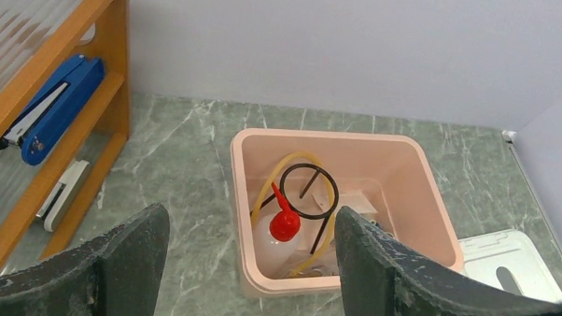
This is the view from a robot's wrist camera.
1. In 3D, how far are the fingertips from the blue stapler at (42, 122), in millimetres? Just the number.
356
